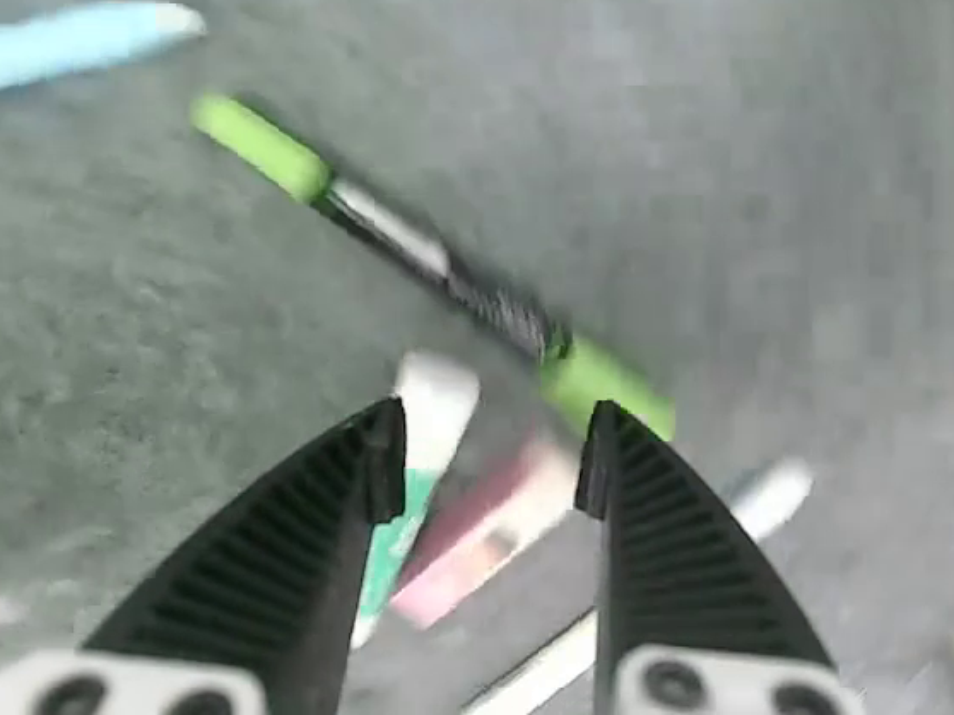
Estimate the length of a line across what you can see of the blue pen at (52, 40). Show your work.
True size ≈ 1.2 cm
Endpoints: (46, 13), (60, 75)
Size in pixels = √((60 − 46)² + (75 − 13)²) = 64 px
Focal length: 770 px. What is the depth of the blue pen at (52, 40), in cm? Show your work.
Depth = focal length × true size / size in pixels = 770 × 1.2 / 64 = 14.4 cm
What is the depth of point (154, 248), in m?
0.178
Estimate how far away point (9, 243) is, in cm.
17.2
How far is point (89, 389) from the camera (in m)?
0.188
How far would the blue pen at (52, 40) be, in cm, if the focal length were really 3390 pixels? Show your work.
Depth = focal length × true size / size in pixels = 3390 × 1.2 / 64 = 63.6 cm
